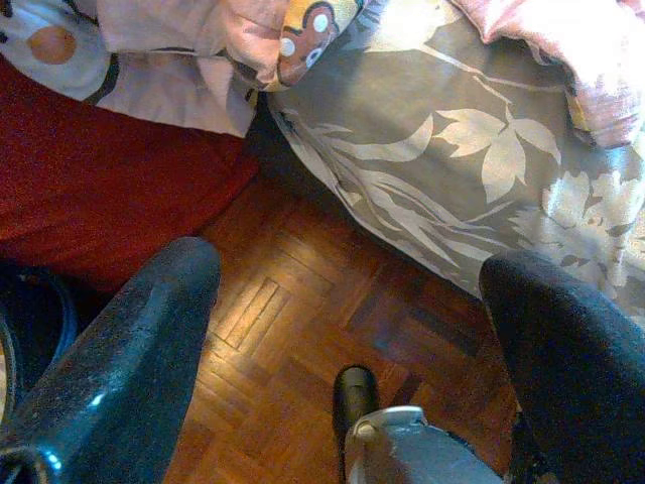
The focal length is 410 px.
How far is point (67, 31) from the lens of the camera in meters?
0.279

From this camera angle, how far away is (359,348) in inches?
25.08

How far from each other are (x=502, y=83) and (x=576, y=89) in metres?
0.047

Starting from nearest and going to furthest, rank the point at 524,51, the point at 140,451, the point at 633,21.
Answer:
the point at 140,451, the point at 633,21, the point at 524,51

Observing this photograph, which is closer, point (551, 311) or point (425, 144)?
point (551, 311)

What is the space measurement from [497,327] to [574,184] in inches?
7.83

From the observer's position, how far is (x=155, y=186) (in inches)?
19.80

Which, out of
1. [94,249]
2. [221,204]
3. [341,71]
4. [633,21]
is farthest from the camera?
[221,204]

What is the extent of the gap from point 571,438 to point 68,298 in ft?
1.728

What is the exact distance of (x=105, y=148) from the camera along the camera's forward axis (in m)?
0.417

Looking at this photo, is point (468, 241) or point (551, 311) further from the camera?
point (468, 241)

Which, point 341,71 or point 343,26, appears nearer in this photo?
point 343,26

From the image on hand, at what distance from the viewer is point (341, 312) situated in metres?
0.645

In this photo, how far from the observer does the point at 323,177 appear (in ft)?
1.373

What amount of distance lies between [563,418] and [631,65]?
0.207m

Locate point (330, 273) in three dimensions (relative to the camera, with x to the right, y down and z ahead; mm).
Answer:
(14, 51, 654)

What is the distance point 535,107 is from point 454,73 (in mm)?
52

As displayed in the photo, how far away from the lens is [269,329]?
2.122 ft

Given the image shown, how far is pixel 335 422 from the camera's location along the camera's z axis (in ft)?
2.012

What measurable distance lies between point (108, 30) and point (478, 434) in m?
0.662

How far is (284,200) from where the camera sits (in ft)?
2.220

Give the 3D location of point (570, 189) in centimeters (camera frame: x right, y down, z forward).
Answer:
(15.5, -3.3, 25.0)

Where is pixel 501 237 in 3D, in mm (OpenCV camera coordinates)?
(137, -3, 308)
